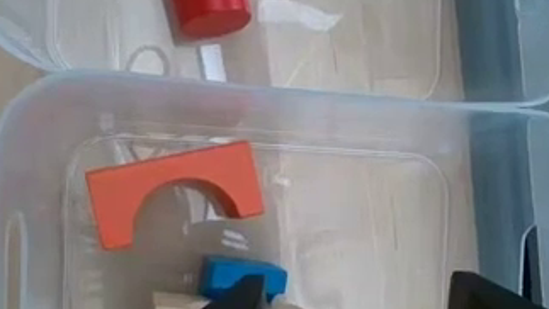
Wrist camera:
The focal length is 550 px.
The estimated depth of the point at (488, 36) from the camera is 26 centimetres.
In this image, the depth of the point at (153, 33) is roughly 24 centimetres.
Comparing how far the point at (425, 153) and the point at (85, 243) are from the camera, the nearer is the point at (85, 243).
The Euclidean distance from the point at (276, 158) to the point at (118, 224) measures 8 centimetres.
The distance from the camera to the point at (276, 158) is 25 centimetres.
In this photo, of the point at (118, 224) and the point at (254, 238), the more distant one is the point at (254, 238).
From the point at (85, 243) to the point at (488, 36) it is 20 centimetres.
